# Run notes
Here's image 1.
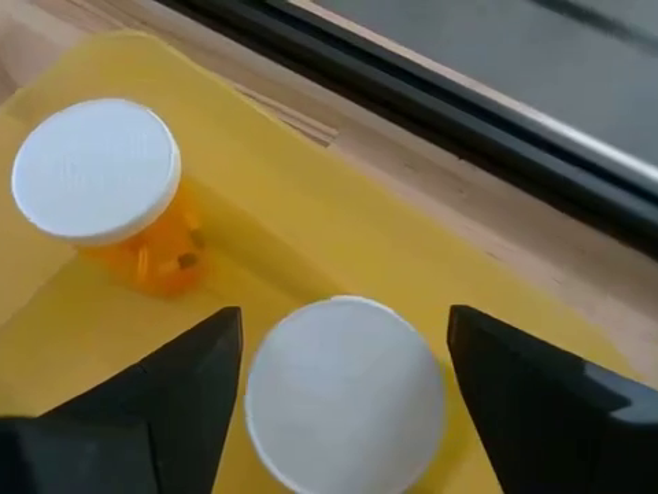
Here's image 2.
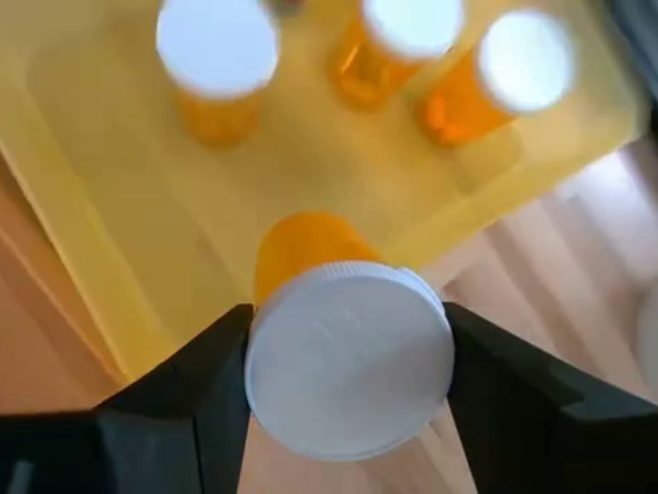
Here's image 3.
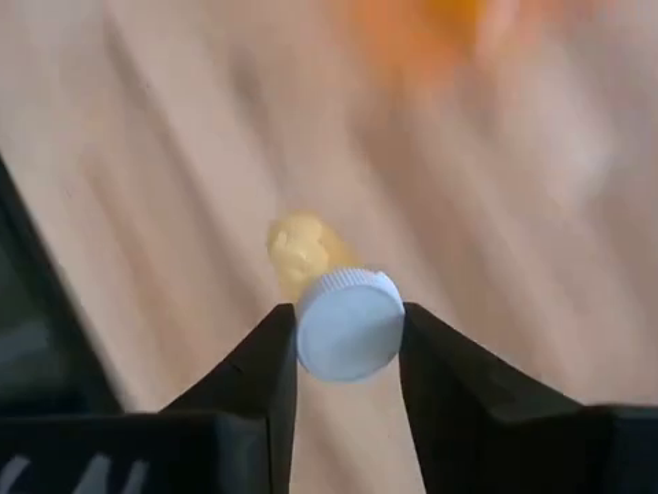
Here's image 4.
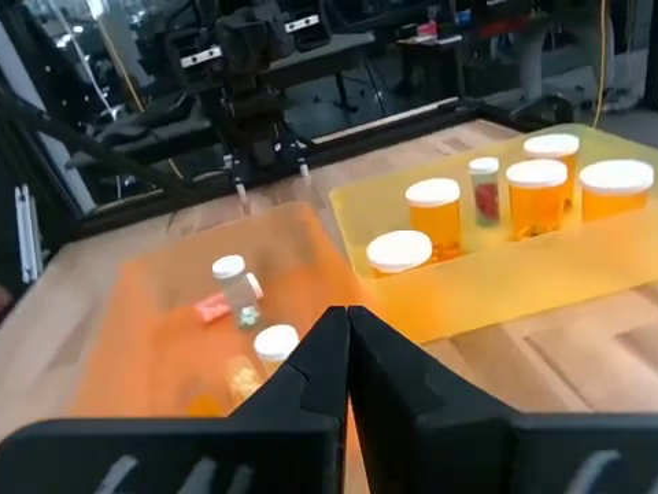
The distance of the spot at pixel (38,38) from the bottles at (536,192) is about 399.1 centimetres.
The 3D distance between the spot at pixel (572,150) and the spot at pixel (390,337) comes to 37.7 centimetres.
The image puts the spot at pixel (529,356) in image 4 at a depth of 28.7 centimetres.
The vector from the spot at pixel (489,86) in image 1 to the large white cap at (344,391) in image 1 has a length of 16.9 centimetres.
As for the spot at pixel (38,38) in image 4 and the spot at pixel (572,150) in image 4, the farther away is the spot at pixel (38,38) in image 4.
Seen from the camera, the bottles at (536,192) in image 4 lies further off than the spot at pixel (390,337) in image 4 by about 27.0 centimetres.
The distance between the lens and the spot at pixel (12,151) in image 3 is 23.8 centimetres.
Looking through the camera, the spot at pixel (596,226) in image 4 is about 29.1 centimetres away.
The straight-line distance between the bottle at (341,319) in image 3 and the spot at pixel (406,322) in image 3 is 1.4 centimetres.
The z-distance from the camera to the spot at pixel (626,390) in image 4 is 25.1 centimetres.
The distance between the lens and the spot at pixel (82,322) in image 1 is 15.9 centimetres.
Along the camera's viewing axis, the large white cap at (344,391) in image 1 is 9.2 centimetres out.
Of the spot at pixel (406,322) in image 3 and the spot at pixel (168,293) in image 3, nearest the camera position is the spot at pixel (406,322) in image 3.
